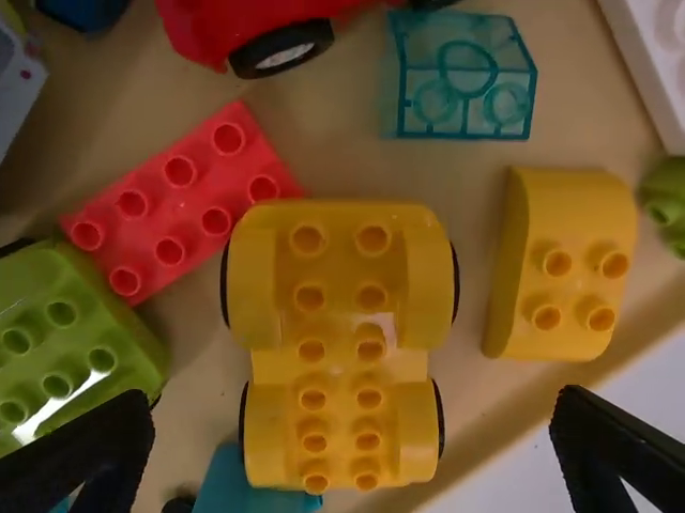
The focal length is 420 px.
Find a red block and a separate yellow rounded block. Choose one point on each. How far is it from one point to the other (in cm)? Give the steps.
Red block: at (183, 197), depth ≈ 11.8 cm
Separate yellow rounded block: at (577, 262), depth ≈ 11.7 cm
Offset across the image ≈ 11.3 cm
Depth offset = 11.8 − 11.7 = 0.1 cm
Distance = √(offset across the image² + depth offset²) = √(11.3² + 0.1²) = 11.3 cm
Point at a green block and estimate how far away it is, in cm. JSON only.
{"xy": [70, 342], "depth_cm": 11.5}
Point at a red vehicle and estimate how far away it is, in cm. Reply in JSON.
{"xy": [241, 32], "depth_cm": 9.0}
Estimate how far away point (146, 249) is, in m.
0.121
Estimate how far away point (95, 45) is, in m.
0.115
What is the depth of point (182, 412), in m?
0.150
